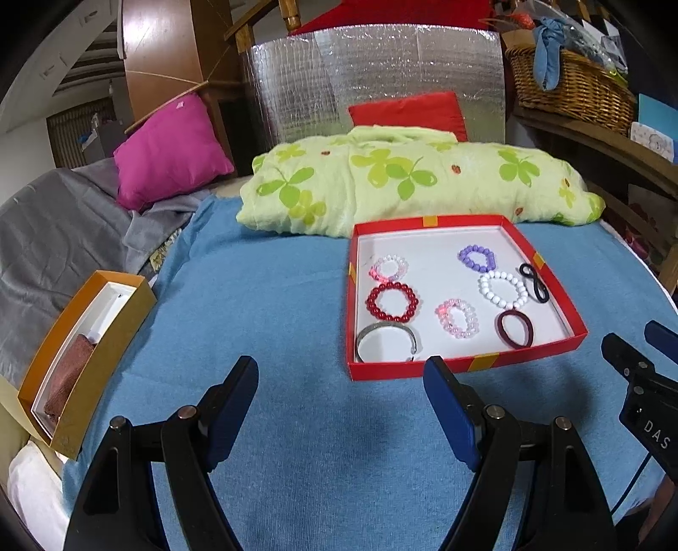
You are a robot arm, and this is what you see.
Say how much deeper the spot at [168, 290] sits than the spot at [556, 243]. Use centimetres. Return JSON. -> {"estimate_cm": 8.5}
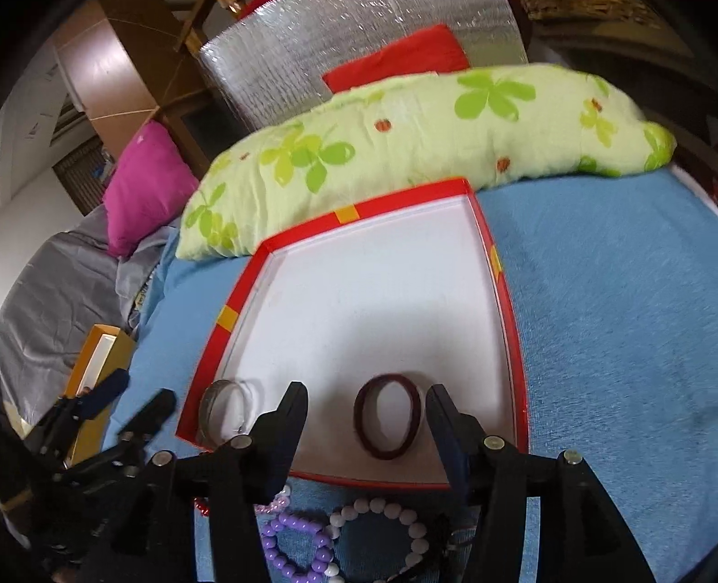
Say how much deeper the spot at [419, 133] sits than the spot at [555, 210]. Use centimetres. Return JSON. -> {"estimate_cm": 5.0}
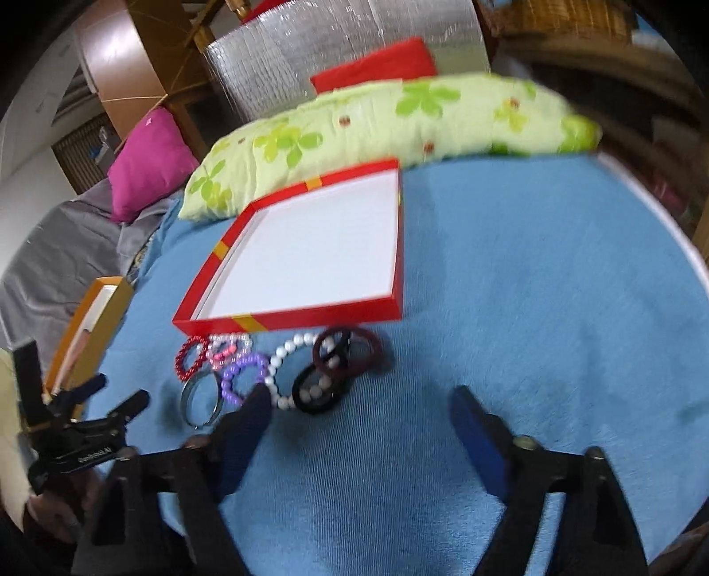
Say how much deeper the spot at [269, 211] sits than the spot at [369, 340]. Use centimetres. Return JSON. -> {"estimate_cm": 23.0}
